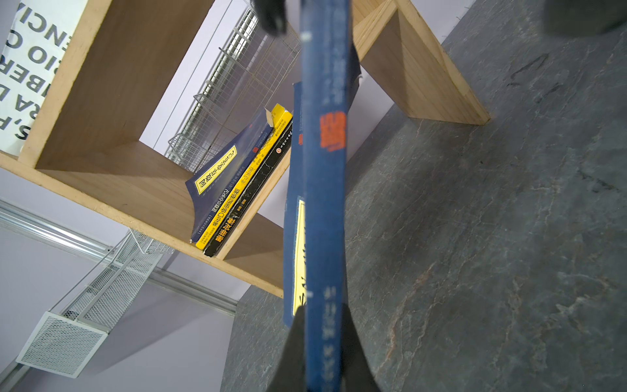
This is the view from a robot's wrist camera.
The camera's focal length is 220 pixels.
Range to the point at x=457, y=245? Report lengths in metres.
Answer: The camera is 0.266 metres from the point at x=457, y=245.
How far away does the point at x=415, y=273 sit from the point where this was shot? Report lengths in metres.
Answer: 0.291 metres, roughly.
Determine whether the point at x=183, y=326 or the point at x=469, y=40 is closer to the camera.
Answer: It's the point at x=469, y=40.
